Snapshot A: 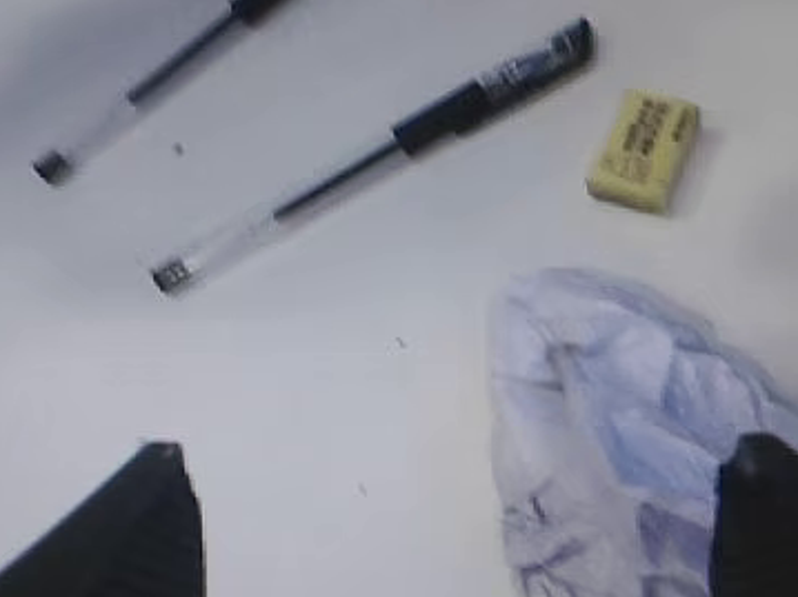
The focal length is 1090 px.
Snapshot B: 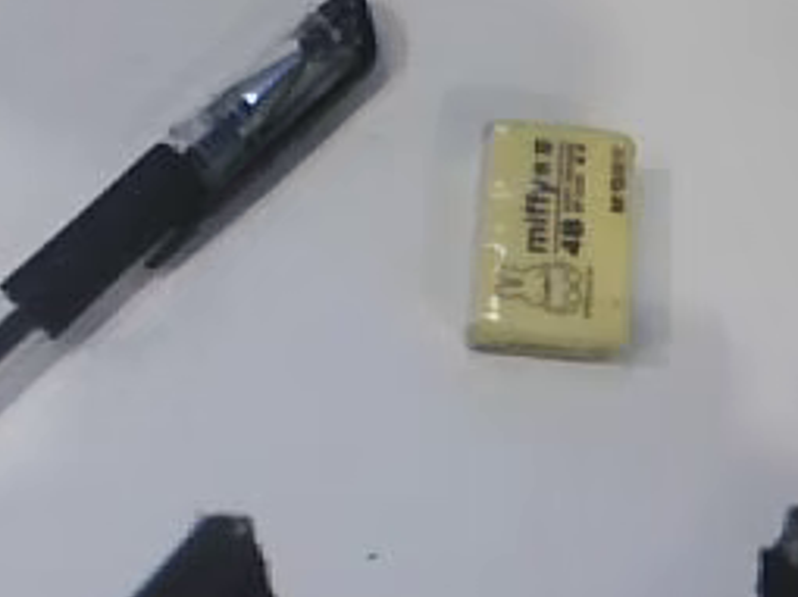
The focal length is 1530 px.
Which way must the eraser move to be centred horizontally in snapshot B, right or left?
left
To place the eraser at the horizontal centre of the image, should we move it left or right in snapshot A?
left
